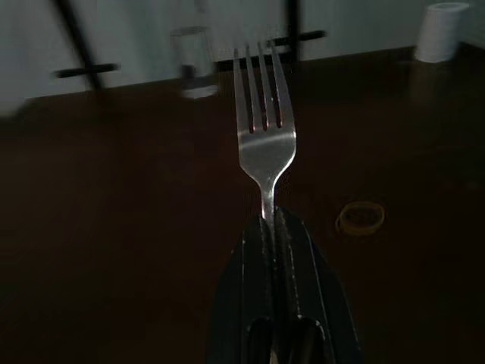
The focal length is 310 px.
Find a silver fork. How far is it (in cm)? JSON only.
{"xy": [267, 144], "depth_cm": 12.4}
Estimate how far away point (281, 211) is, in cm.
9.8
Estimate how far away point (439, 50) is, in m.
0.611
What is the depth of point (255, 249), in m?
0.085
